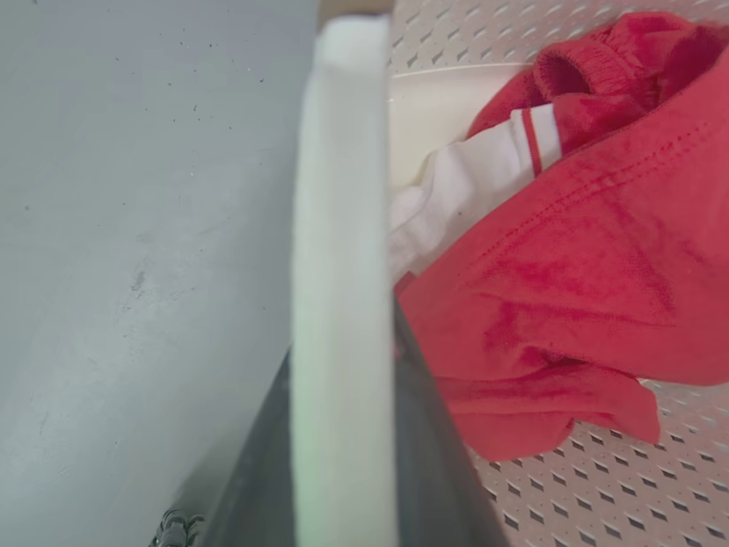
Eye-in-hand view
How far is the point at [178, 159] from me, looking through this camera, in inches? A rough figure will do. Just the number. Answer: 16
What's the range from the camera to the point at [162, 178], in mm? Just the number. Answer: 411
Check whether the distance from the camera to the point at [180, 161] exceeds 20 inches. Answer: no
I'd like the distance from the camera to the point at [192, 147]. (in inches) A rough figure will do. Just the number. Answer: 16
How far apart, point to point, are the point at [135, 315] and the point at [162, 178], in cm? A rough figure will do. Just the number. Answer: 13
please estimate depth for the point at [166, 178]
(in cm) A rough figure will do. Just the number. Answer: 41
